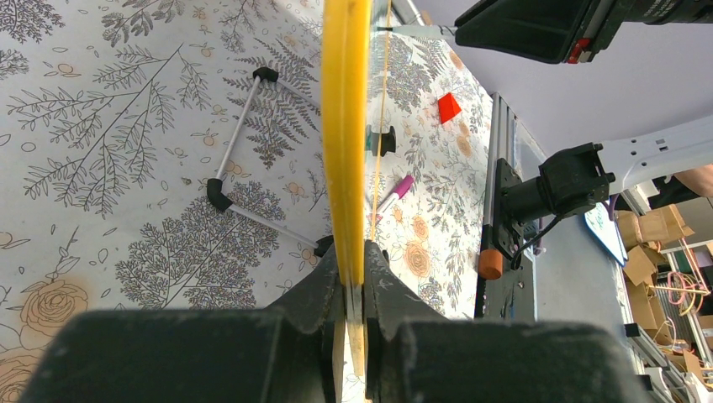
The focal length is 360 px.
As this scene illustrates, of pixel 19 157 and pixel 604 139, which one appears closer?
pixel 19 157

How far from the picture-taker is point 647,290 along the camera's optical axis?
3090mm

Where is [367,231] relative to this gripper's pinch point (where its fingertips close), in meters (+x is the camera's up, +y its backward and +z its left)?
(-0.007, -0.206, -0.012)

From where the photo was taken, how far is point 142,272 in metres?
0.22

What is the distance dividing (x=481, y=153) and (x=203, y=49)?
46.4 centimetres

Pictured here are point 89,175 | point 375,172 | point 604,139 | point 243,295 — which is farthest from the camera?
point 604,139

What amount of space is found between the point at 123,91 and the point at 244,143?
0.09 metres

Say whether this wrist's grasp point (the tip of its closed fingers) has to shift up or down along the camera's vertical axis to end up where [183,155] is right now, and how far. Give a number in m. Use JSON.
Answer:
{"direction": "up", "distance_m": 0.055}

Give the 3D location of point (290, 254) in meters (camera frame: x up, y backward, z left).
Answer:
(-0.040, -0.295, 0.055)

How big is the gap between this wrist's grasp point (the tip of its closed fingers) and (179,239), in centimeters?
15.0

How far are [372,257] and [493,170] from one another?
55.6 cm

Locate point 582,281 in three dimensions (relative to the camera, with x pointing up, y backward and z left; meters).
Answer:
(-0.153, -0.718, -0.449)

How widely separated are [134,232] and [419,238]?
11.30 inches

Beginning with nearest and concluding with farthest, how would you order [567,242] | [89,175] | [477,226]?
[89,175], [477,226], [567,242]

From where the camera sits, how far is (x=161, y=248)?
232mm

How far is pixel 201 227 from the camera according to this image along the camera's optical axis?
25.4 centimetres

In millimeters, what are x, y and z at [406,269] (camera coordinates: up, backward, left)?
(-68, -384, -51)

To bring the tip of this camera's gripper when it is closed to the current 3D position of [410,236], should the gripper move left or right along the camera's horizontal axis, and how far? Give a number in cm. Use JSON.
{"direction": "right", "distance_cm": 6.1}

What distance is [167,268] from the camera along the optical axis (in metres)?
0.23

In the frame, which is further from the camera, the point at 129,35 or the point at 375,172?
the point at 375,172

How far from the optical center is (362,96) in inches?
2.40

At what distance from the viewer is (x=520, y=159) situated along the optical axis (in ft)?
2.37

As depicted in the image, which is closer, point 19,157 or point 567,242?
point 19,157

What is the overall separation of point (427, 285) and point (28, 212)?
0.34 meters

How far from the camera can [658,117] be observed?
73.5cm

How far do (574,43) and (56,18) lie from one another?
1.170ft

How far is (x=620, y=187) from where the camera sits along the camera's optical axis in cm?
46.1
